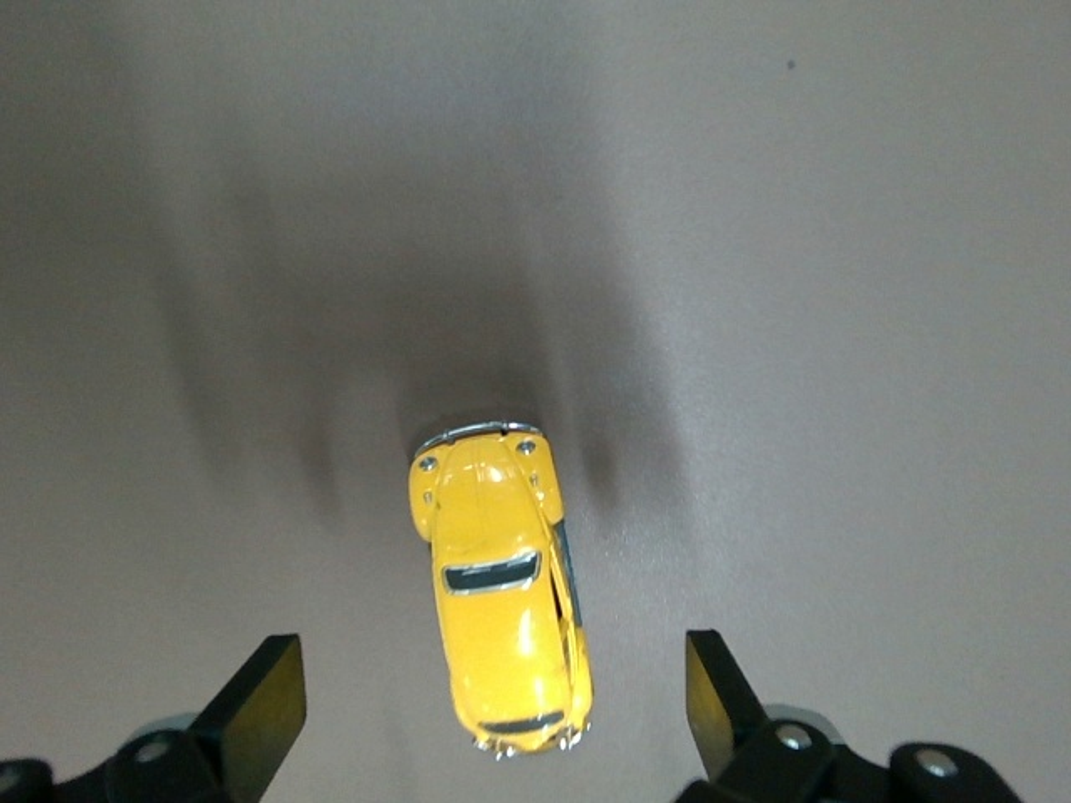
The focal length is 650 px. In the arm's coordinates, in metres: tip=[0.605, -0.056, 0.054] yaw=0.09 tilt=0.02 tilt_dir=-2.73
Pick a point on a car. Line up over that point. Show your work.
Car: pixel (494, 591)
Where the gripper would land: (500, 615)
Error right in the picture ≈ -0.001 m
Error up in the picture ≈ 0.007 m
Picture right, in the arm's axes = (cos(yaw), sin(yaw)) = (cos(0.09), sin(0.09)) = (0.996, 0.090)
Picture up, in the arm's axes = (-sin(yaw), cos(yaw)) = (-0.090, 0.996)
Move = error right · picture right + error up · picture up = -0.001 · (0.996, 0.090) + 0.007 · (-0.090, 0.996) = (-0.002, 0.007) m
New position = tip + move = (0.605, -0.056) + (-0.002, 0.007) = (0.603, -0.049) m
Distance to move = √((-0.002)² + 0.007²) = 0.007 m
Lined up before moving (within 0.02 m)? 0.007 < 0.02, so yes
